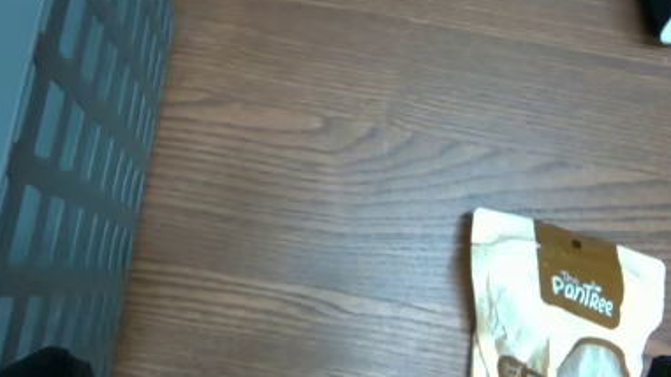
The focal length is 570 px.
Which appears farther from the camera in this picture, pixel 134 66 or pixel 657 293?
pixel 657 293

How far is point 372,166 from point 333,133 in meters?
0.038

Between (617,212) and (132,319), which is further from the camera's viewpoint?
(617,212)

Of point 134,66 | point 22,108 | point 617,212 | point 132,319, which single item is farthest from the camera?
point 617,212

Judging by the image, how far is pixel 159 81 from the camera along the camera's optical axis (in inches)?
15.13

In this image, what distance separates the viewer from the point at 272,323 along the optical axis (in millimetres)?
395

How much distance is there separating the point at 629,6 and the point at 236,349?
15.94 inches

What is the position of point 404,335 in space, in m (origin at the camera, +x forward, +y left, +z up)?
(0.398, -0.048, -0.102)

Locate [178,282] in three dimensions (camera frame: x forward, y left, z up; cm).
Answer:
(39.6, 10.6, -6.4)

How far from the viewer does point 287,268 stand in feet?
1.318

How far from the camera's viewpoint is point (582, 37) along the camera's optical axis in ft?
1.459

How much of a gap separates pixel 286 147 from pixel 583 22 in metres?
0.258

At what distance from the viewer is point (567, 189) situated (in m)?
0.422

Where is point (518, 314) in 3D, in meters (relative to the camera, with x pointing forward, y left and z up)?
(0.361, -0.117, -0.080)

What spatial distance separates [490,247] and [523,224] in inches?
1.31

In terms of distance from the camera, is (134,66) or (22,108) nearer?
(22,108)

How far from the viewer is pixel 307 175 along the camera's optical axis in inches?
16.29

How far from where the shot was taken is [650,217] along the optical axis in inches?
16.60

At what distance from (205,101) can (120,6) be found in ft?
0.522

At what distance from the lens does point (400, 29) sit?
17.24 inches

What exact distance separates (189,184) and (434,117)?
18.5 cm

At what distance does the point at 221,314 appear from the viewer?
1.292 ft

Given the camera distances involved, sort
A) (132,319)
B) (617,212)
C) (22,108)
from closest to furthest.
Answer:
(22,108) → (132,319) → (617,212)
